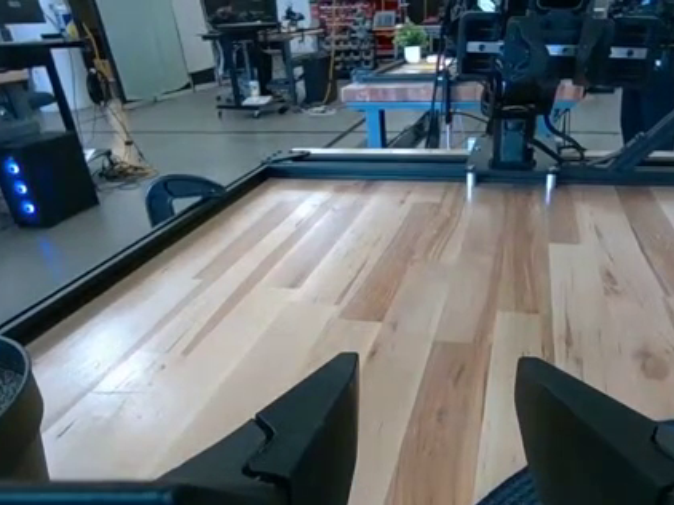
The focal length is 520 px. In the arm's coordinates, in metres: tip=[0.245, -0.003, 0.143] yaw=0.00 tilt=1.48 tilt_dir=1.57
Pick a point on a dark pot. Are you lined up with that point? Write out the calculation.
Dark pot: at (2, 456)
Where the gripper would land if lowered vertically: below the image
Gap right in the image ≈ -0.161 m
Gap up in the image ≈ 0.056 m
Image right, in the arm's axes = (cos(yaw), sin(yaw)) = (cos(0.00), sin(0.00)) = (1.000, 0.000)
Image up, in the arm's axes = (-sin(yaw), cos(yaw)) = (0.000, 1.000)
Move = gap right × image right + gap up × image up = -0.161 × (1.000, 0.000) + 0.056 × (0.000, 1.000) = (-0.161, 0.056) m
Target = tip + move = (0.245, -0.003) + (-0.161, 0.056) = (0.084, 0.053) m
Length of the move = √((-0.161)² + 0.056²) = 0.170 m
Lined up (within 0.02 m)? 0.170 ≥ 0.02, so no
